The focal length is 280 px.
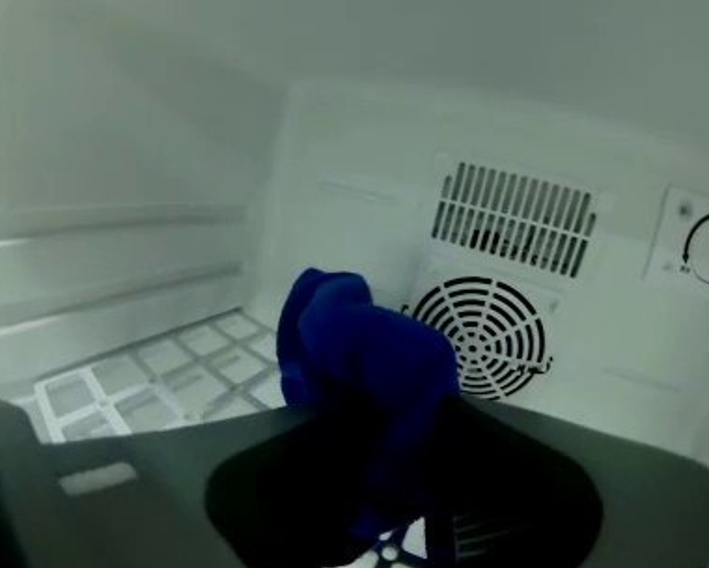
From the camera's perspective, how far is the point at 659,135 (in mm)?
77

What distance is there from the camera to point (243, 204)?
0.649 feet

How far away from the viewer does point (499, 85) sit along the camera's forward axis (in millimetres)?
109

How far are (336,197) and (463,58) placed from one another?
0.370 ft

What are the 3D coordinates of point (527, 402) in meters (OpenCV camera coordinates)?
(0.102, 0.076, 0.147)

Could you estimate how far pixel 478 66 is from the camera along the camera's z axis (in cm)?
10.0

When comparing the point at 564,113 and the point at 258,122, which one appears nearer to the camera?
the point at 564,113

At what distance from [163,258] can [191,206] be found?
3.6cm

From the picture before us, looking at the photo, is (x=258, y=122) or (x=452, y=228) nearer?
(x=452, y=228)

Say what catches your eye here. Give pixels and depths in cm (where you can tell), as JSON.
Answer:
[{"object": "round fan grille", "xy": [484, 337], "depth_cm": 14.6}, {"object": "white wire shelf", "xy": [152, 370]}]

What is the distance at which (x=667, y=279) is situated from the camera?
9.5cm

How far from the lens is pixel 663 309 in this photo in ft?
0.324

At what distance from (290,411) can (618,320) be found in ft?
0.547

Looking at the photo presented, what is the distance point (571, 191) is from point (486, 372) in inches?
4.45

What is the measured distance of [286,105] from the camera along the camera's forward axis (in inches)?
7.21

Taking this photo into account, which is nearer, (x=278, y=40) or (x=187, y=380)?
(x=278, y=40)

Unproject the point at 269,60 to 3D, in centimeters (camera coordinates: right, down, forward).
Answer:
(-5.8, -13.3, 14.3)

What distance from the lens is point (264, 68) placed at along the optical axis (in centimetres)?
15.1
